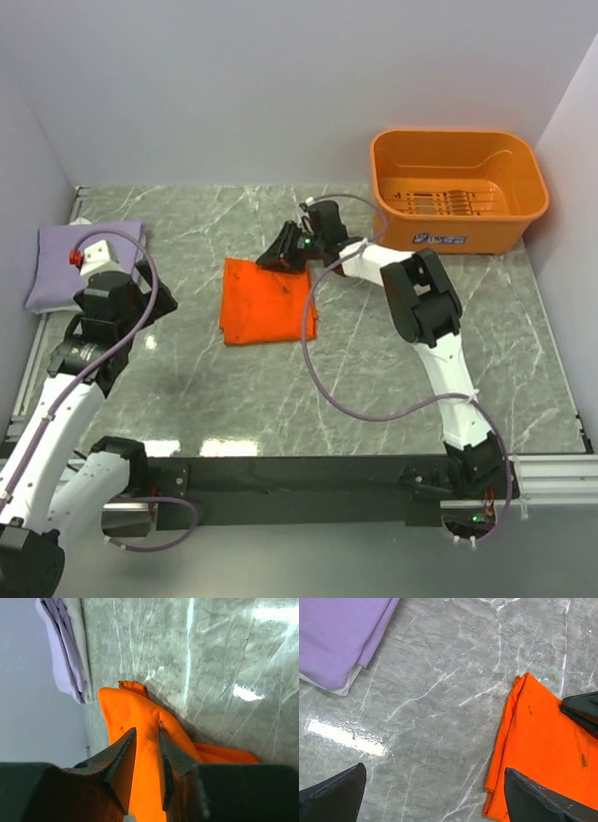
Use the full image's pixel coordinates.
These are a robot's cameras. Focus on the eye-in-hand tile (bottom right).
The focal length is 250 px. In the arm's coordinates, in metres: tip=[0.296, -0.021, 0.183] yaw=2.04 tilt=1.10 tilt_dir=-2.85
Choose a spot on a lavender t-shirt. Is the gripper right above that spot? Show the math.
Lavender t-shirt: at (312, 627)
Spot straight below the gripper: (394, 780)
Gap right in the image ≈ -0.101 m
Gap up in the image ≈ 0.153 m
Image right, in the arm's axes = (cos(yaw), sin(yaw)) = (cos(2.04), sin(2.04)) = (-0.452, 0.892)
Image up, in the arm's axes = (-sin(yaw), cos(yaw)) = (-0.892, -0.452)
Move = gap right × image right + gap up × image up = -0.101 × (-0.452, 0.892) + 0.153 × (-0.892, -0.452) = (-0.091, -0.159) m
Goal = tip + move = (0.296, -0.021) + (-0.091, -0.159) = (0.205, -0.180) m
Length of the move = √((-0.091)² + (-0.159)²) = 0.183 m
Lined up (within 0.02 m)? 0.183 ≥ 0.02, so no
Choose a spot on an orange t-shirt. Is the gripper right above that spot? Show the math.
Orange t-shirt: at (552, 747)
Spot straight below the gripper: (394, 780)
Gap right in the image ≈ 0.219 m
Gap up in the image ≈ 0.050 m
Image right, in the arm's axes = (cos(yaw), sin(yaw)) = (cos(2.04), sin(2.04)) = (-0.452, 0.892)
Image up, in the arm's axes = (-sin(yaw), cos(yaw)) = (-0.892, -0.452)
Move = gap right × image right + gap up × image up = 0.219 × (-0.452, 0.892) + 0.050 × (-0.892, -0.452) = (-0.144, 0.173) m
Goal = tip + move = (0.296, -0.021) + (-0.144, 0.173) = (0.152, 0.152) m
Length of the move = √((-0.144)² + 0.173²) = 0.225 m
Lined up (within 0.02 m)? 0.225 ≥ 0.02, so no
